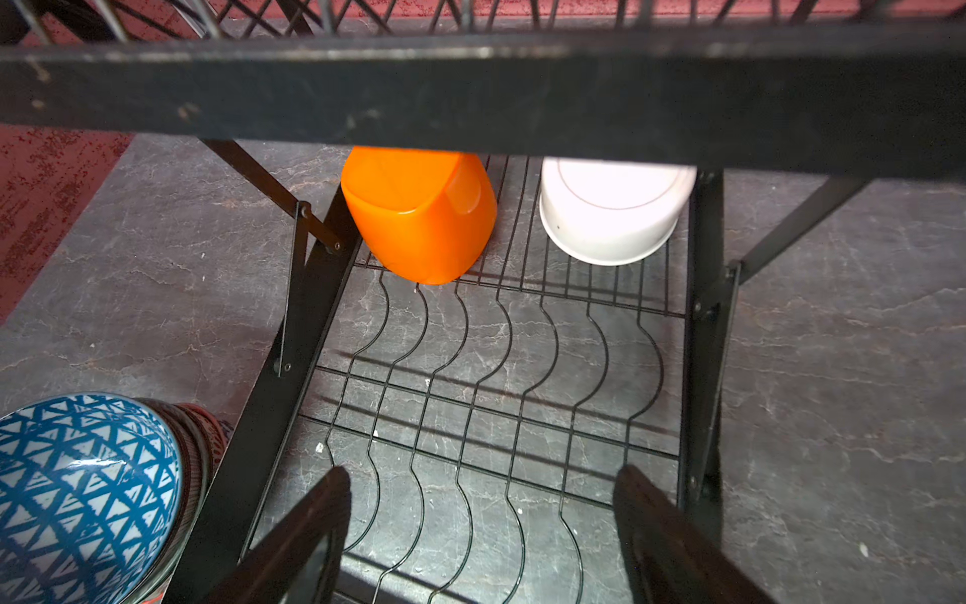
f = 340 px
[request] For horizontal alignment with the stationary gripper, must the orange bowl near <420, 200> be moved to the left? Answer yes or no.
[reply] No
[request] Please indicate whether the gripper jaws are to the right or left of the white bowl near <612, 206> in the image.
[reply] Left
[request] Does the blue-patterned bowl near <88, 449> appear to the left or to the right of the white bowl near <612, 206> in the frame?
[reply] Left
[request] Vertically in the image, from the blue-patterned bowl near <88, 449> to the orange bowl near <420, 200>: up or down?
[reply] Up
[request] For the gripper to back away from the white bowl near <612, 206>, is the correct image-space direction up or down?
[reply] Down
